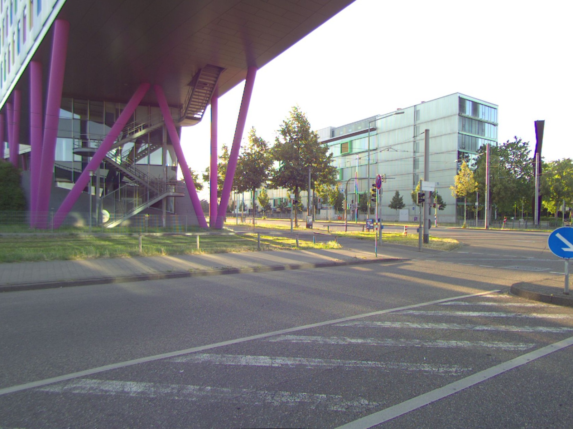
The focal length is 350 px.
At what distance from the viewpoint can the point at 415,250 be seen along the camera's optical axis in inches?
676

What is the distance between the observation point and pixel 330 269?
10476mm

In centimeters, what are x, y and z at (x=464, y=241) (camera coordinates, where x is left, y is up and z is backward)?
(-1062, -153, -2144)

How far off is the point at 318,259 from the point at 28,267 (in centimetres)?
841

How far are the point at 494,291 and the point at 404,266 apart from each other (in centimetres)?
407

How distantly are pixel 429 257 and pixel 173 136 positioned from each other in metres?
24.1

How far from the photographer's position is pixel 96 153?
27.4 meters

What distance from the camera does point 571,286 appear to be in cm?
706

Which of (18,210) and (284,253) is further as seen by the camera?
(18,210)

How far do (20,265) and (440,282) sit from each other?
10.7 meters

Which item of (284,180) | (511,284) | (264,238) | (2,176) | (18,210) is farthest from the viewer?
(284,180)

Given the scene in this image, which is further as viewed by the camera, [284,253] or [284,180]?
[284,180]

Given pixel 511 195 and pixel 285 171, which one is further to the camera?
pixel 511 195

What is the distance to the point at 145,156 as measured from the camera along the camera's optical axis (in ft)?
134

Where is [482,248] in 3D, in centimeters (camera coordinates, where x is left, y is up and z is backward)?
(-951, -161, -1743)

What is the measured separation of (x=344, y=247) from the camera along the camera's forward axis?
16.2m

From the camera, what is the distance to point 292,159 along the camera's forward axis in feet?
122

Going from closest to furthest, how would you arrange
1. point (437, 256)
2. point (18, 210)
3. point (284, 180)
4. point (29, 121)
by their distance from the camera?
point (437, 256), point (29, 121), point (18, 210), point (284, 180)

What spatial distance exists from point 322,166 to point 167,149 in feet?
54.1

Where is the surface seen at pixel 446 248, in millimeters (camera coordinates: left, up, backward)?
(-8061, -1679, -18069)

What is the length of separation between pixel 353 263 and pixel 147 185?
25.0m

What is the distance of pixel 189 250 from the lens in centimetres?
1306

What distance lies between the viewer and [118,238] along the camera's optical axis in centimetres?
1828
